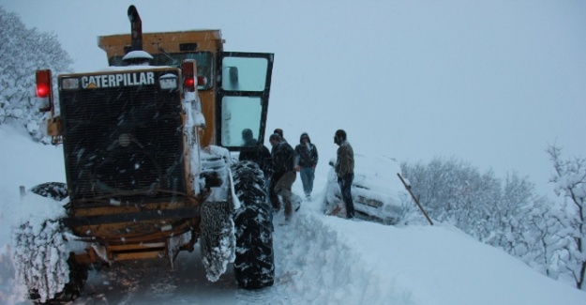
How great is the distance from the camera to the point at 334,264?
5.37m

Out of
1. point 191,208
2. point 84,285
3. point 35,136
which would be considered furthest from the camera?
point 35,136

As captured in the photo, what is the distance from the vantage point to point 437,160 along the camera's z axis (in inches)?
1139

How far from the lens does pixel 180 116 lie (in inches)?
181

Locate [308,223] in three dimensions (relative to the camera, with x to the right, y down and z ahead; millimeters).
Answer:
(235, 1049, 7473)

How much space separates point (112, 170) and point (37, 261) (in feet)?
3.15

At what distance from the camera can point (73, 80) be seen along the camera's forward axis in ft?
14.7

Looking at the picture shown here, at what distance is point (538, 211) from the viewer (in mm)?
11523

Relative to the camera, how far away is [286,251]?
6.90m

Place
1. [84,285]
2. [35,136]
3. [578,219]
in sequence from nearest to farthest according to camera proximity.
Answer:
[84,285] → [578,219] → [35,136]

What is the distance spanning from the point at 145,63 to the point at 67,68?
2255 centimetres

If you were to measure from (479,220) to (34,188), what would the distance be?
2066 centimetres

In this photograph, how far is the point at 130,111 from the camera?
454 centimetres

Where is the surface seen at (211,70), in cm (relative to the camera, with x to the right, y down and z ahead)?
(-106, -106, 660)

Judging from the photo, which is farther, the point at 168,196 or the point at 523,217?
the point at 523,217

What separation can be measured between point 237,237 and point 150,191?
3.26 ft

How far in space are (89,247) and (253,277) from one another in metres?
1.55

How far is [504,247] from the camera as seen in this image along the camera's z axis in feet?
48.8

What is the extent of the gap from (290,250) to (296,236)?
66 centimetres

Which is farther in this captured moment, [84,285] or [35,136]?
[35,136]

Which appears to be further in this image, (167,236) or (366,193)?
(366,193)

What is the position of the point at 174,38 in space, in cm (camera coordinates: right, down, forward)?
(-152, -147, 653)

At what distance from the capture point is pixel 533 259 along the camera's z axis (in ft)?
33.7
